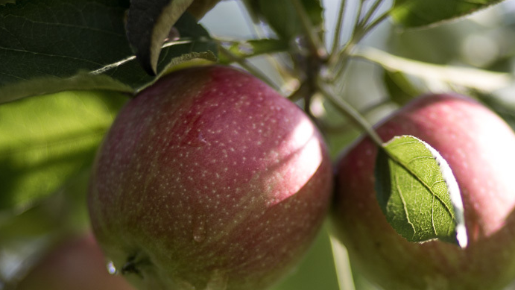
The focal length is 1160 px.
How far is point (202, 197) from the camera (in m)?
0.31
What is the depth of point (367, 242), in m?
0.34
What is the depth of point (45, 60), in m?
0.29
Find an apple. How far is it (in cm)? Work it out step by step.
Location: (209, 189)
Opposite edges: (129, 279), (288, 100)
Apparent size = √((288 - 129)² + (279 - 100)²) = 239 px
Real size ≈ 6.5 cm
Distance from the camera = focal length · real size / apparent size = 1160 · 6.5 / 239 = 31.5 cm
